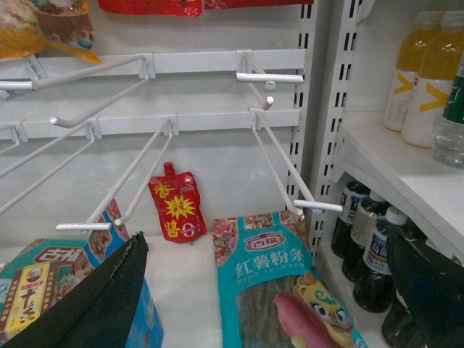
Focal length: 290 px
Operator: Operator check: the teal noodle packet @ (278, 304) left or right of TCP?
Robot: Right
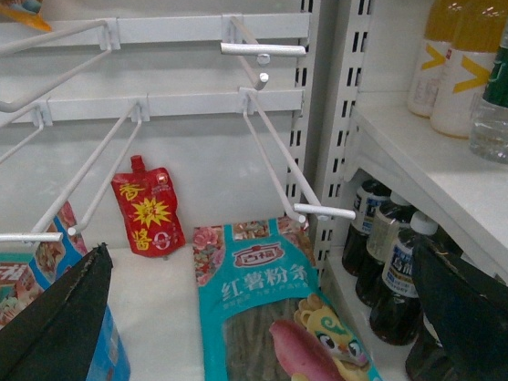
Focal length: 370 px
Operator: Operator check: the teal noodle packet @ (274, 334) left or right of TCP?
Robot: Right
